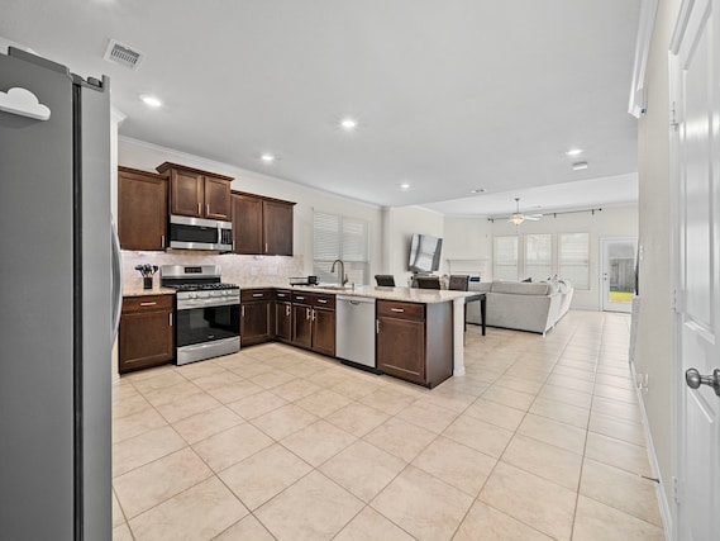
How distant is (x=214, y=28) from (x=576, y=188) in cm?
691

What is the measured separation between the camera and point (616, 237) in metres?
7.97

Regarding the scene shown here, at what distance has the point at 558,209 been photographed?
865 centimetres

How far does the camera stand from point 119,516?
1.51 m

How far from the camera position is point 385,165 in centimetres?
466

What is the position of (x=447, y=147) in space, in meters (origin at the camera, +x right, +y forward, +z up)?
(1.12, 3.93, 1.57)

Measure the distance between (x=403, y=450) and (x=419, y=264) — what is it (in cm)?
670

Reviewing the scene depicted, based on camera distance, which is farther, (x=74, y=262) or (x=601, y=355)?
(x=601, y=355)

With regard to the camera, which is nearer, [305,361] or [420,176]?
[305,361]

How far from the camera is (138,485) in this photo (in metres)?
1.72

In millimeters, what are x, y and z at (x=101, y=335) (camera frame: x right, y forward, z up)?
(-785, 958, -196)

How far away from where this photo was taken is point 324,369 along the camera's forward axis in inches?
141

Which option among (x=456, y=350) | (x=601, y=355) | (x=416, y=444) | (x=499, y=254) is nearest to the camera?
(x=416, y=444)

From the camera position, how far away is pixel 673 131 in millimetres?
1291

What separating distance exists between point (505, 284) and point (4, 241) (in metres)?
5.98

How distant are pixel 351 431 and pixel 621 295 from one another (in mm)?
9051

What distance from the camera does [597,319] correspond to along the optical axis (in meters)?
6.85

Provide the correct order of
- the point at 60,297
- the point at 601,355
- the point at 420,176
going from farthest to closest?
the point at 420,176 > the point at 601,355 > the point at 60,297

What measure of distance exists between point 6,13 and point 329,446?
329 centimetres

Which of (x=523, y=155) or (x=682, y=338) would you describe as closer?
(x=682, y=338)

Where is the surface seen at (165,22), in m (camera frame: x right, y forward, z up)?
(-1.20, 1.94, 1.54)

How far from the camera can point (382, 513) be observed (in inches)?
59.4

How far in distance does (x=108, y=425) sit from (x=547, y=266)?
10311mm
